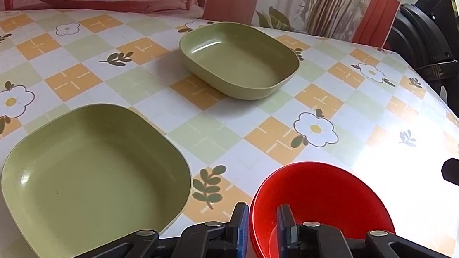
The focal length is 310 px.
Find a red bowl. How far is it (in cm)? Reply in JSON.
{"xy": [320, 192], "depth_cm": 22.7}
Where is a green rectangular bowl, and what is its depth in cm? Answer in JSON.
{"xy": [97, 175], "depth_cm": 24.1}
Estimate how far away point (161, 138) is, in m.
0.26
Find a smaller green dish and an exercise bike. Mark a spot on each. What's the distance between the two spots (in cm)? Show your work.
Smaller green dish: pixel (233, 56), depth ≈ 42.1 cm
Exercise bike: pixel (426, 32), depth ≈ 74.9 cm
Difference in the image plane ≈ 53.9 cm
Depth difference = 74.9 − 42.1 = 32.8 cm
Distance = √(difference in the image plane² + depth difference²) = √(53.9² + 32.8²) = 63.1 cm
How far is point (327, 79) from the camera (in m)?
0.46
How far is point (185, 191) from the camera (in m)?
0.23
